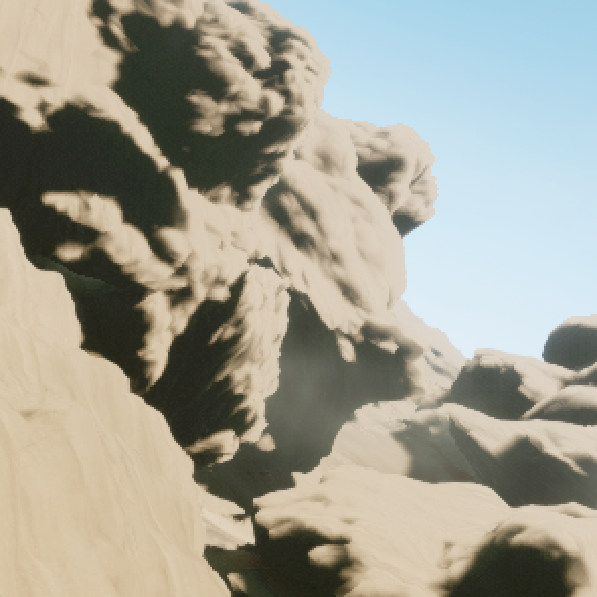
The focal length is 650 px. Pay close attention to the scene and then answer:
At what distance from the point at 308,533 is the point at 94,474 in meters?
31.0

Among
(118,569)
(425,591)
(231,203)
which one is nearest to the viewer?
(118,569)

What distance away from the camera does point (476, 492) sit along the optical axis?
4807 cm

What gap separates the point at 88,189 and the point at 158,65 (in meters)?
13.0

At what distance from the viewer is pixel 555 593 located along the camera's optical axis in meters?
30.9

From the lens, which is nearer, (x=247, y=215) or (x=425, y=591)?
(x=425, y=591)

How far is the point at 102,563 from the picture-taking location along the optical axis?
9.42 meters

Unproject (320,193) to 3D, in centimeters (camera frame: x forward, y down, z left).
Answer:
(7449, -1258, -251)

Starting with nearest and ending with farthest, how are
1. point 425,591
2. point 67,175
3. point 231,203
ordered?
1. point 425,591
2. point 67,175
3. point 231,203

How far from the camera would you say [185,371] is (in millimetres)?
44952

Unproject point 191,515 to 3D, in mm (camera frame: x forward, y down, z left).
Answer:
(17890, 5353, 2800)

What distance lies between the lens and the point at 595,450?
70.7m

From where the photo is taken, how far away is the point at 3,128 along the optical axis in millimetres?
37749

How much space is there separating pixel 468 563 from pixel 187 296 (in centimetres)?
2205

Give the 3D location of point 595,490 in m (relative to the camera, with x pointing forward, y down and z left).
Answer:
(68.22, 17.68, -28.54)

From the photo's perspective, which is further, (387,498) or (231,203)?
(231,203)

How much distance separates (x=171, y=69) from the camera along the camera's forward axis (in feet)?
153

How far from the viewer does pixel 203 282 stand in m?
44.1

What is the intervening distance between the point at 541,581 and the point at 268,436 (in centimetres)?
3352

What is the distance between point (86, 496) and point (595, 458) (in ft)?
227

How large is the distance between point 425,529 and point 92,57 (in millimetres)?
37058

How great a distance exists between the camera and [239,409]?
167 feet
